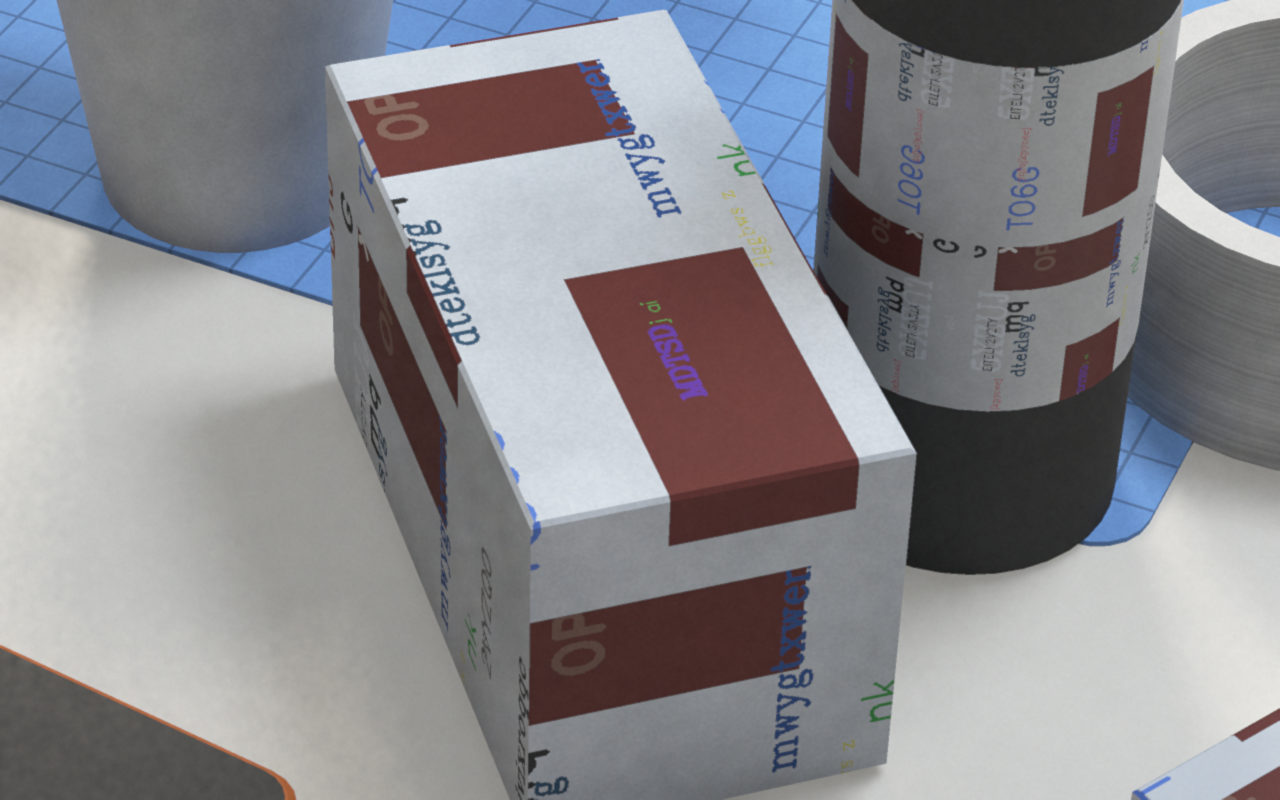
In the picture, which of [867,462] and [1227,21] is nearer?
[867,462]

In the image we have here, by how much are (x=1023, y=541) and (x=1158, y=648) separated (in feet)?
0.104

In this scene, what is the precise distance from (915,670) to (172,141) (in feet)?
0.602

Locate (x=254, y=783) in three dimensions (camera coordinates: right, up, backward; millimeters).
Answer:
(-66, -65, -676)

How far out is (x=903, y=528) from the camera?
2.151ft

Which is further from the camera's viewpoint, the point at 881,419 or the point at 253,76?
the point at 253,76

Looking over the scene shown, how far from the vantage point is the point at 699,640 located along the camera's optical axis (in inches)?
25.89

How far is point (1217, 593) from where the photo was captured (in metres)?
0.731

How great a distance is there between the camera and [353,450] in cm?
75.4

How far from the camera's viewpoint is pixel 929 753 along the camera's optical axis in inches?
27.46

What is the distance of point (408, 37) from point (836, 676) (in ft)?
0.773

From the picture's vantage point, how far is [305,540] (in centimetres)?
73.5

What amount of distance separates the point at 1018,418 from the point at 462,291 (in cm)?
10.6

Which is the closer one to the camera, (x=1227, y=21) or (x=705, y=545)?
(x=705, y=545)

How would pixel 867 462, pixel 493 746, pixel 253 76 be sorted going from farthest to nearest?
pixel 253 76 > pixel 493 746 > pixel 867 462

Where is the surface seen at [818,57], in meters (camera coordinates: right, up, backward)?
(0.038, 0.074, -0.854)

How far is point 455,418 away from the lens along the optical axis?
669mm

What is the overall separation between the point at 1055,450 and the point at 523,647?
0.119 meters

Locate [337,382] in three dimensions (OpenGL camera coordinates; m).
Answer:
(-0.059, 0.003, -0.770)

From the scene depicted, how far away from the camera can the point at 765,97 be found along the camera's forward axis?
0.842 meters

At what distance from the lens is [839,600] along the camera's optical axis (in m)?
0.662

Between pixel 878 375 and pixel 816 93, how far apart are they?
14.9 cm

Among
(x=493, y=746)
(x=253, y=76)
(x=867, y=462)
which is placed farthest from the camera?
(x=253, y=76)
